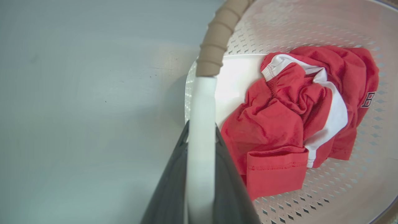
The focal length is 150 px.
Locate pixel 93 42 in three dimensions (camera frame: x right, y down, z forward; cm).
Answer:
(-13.5, -9.6, 18.1)

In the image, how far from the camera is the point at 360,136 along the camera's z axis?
222 millimetres

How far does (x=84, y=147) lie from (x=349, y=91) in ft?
1.150

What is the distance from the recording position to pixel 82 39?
177mm

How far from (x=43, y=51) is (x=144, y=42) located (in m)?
0.118

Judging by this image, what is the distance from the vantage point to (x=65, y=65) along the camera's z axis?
17.4 cm

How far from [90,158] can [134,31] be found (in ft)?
0.582

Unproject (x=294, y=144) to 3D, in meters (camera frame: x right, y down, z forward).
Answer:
(0.116, 0.032, 0.187)

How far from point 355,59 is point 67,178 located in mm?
405

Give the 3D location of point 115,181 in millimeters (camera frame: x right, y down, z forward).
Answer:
(-121, 87, 207)

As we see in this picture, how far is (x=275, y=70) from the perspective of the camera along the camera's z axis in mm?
199

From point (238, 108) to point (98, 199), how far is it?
23.2 centimetres

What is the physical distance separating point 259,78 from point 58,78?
0.851ft

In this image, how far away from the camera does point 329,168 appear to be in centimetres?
23.3

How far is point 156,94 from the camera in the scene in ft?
0.686

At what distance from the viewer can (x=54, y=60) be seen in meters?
0.169

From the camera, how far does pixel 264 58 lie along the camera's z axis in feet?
0.696

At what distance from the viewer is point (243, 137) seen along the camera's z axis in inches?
7.58
